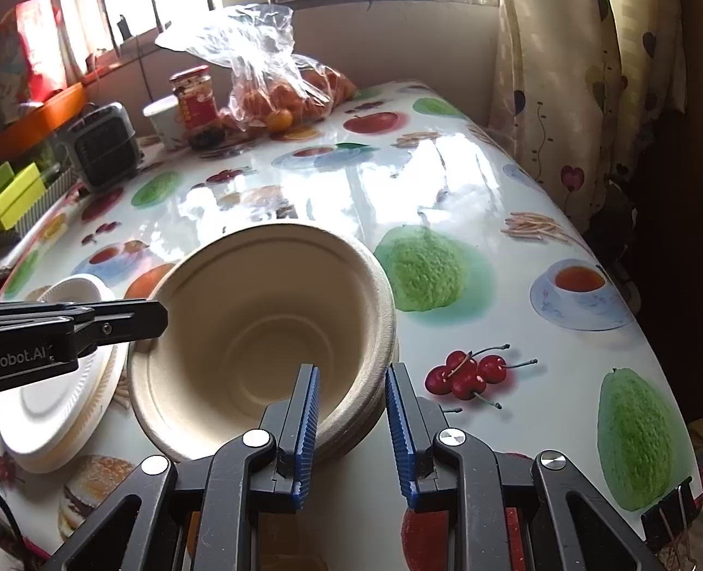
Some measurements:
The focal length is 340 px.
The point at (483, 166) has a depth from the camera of 327 mm.
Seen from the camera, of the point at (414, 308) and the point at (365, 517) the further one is the point at (414, 308).
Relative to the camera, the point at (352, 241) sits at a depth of 158 mm.
